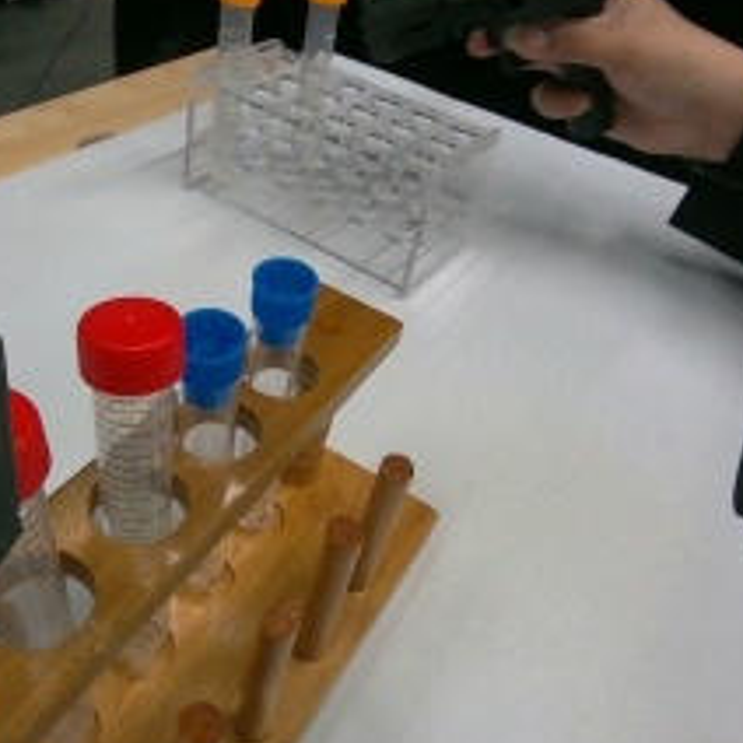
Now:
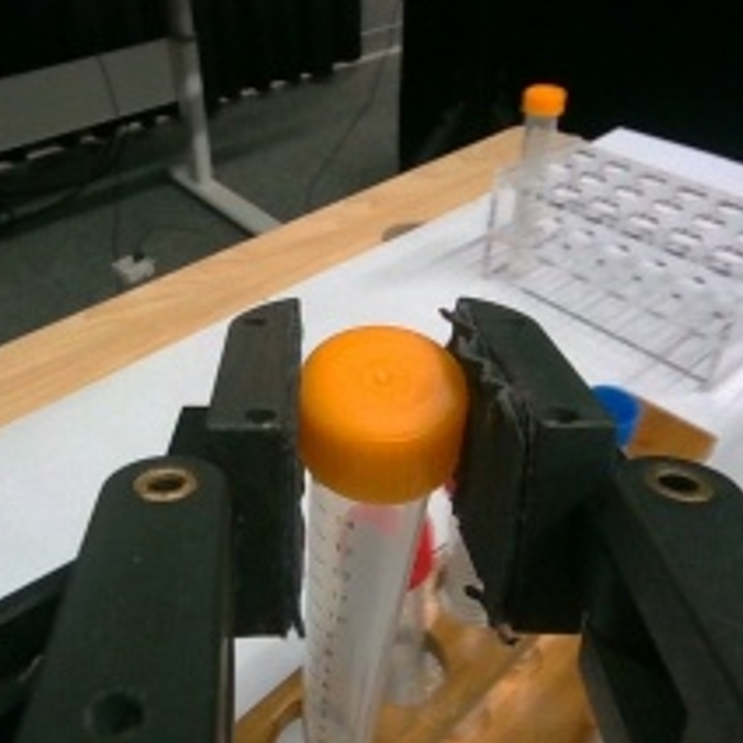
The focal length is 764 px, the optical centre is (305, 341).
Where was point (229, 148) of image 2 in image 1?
out of view
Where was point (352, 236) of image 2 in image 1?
[41, 145]
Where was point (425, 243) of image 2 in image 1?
[121, 153]
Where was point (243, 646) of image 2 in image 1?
out of view
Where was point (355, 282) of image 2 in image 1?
[41, 191]
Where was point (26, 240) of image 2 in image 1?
out of view
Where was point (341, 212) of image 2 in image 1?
[30, 119]
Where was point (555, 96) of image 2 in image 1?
out of view
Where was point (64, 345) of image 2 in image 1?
out of view
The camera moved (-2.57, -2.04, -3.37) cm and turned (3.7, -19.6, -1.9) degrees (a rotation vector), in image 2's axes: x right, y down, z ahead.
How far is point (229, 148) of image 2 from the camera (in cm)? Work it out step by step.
Match in image 1: out of view, so can't triangulate
Depth by eye ≈ 223.9 cm
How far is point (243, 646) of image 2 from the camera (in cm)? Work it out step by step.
Match in image 1: out of view, so can't triangulate
Depth by eye ≈ 29.2 cm
